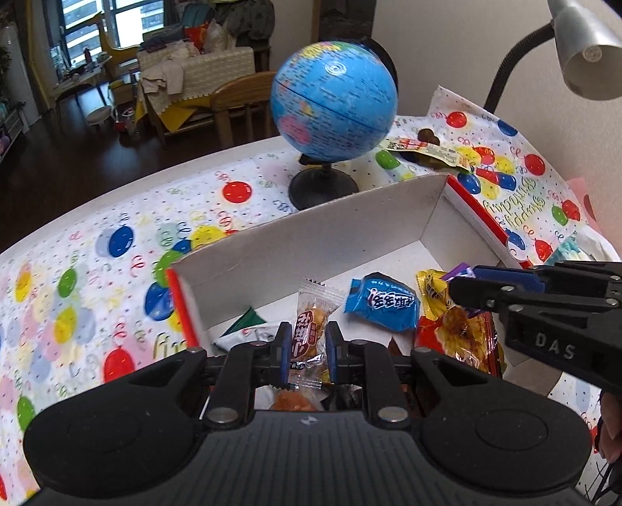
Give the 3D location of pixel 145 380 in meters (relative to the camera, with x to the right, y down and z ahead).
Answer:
(-0.047, 0.035, 0.070)

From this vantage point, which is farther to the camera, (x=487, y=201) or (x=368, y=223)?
(x=487, y=201)

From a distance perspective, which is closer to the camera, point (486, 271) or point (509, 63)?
point (486, 271)

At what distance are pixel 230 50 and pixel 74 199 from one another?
1.390 metres

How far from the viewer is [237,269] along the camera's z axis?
23.1cm

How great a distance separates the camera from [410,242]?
34.7 centimetres

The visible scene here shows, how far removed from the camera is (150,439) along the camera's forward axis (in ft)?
0.152

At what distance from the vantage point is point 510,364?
9.94 inches

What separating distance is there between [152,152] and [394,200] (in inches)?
77.55

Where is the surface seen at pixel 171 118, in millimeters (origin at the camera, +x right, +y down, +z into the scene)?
(-868, -894, 1543)

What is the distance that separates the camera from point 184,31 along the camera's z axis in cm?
178.0

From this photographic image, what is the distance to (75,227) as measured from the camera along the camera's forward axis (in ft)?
1.134

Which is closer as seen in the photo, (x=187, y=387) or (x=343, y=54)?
(x=187, y=387)

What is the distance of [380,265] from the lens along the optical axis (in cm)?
33.0

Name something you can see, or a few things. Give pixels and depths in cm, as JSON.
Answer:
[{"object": "balloon-print tablecloth", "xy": [117, 265], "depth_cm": 31.2}, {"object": "white box", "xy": [311, 241], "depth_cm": 25.2}]

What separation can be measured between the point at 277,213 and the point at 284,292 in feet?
0.403

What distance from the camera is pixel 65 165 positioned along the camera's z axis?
167.7 cm

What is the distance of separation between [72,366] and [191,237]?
8.70 inches
